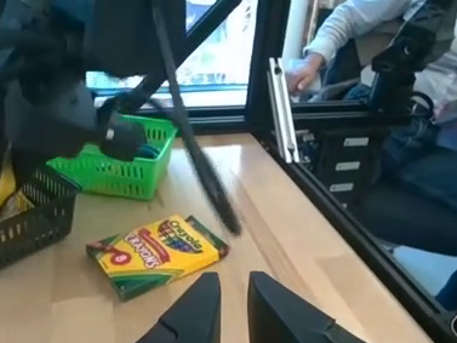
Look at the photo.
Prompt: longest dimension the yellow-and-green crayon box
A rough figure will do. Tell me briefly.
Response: Looks like 108 mm.

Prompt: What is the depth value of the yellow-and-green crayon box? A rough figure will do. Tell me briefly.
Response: Somewhere near 342 mm.

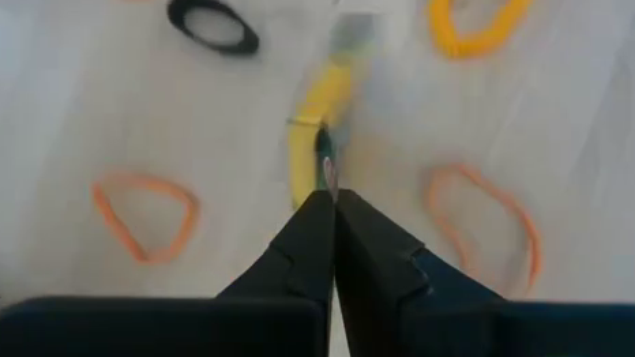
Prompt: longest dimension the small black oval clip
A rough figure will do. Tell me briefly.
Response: Looks like 59 mm.

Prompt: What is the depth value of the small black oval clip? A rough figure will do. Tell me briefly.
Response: Somewhere near 259 mm.

